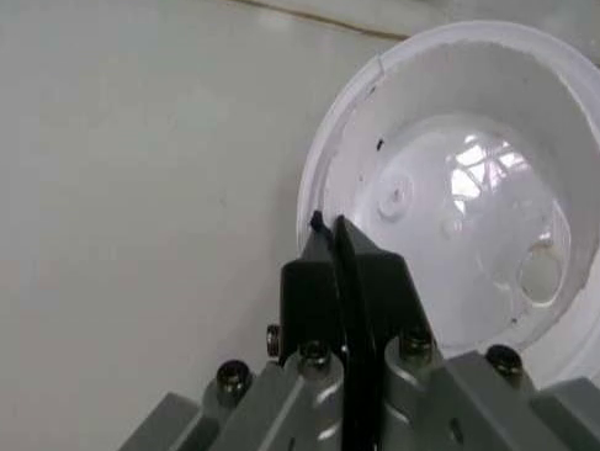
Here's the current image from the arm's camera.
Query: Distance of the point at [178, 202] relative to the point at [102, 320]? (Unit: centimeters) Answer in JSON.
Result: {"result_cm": 4.1}
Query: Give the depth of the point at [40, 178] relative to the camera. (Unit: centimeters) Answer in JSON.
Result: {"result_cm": 13.8}
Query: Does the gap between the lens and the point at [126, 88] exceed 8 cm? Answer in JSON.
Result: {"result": true}
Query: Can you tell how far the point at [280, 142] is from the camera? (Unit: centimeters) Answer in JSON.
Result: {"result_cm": 16.6}
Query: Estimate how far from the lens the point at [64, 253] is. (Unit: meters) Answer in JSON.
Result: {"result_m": 0.125}
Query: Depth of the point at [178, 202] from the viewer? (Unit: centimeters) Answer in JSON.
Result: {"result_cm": 14.2}
